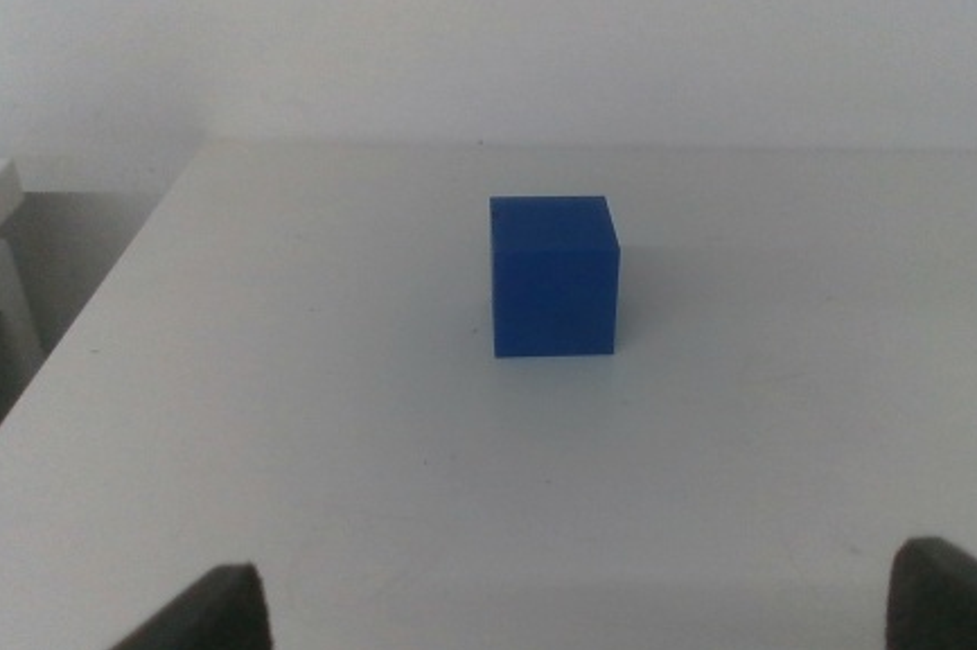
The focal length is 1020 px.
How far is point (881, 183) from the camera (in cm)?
58.9
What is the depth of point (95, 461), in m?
0.377
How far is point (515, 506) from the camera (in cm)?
35.8
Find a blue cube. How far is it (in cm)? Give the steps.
Location: (551, 231)
Opposite edges: (555, 197), (555, 355)
Size in the image = 355 - 197 = 158 px
Real size: about 6.8 cm
Depth = focal length * real size / size in the image = 1020 * 6.8 / 158 = 43.9 cm
